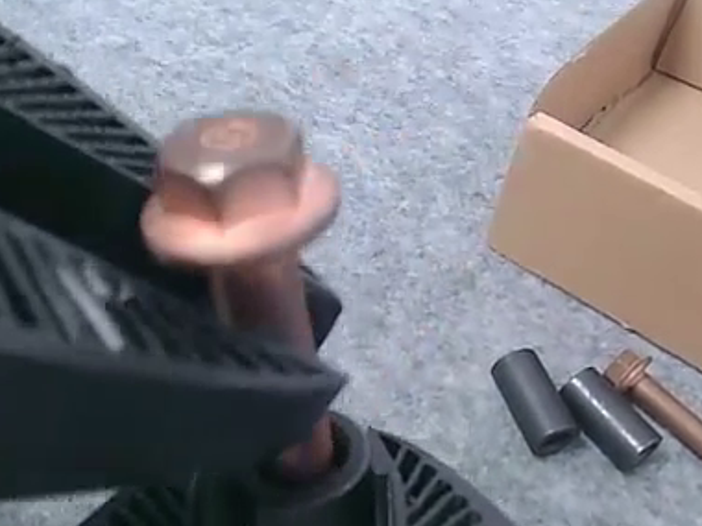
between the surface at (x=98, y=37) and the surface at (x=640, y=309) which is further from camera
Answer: surface at (x=98, y=37)
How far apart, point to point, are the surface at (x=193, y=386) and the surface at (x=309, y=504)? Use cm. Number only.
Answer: 4.3
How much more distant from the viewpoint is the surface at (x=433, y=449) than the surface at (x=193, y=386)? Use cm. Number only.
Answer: 20.2
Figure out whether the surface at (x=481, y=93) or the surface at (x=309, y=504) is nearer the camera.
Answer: surface at (x=309, y=504)
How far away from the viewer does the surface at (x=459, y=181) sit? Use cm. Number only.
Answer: 37.5
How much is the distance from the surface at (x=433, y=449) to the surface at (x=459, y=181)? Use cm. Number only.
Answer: 13.9
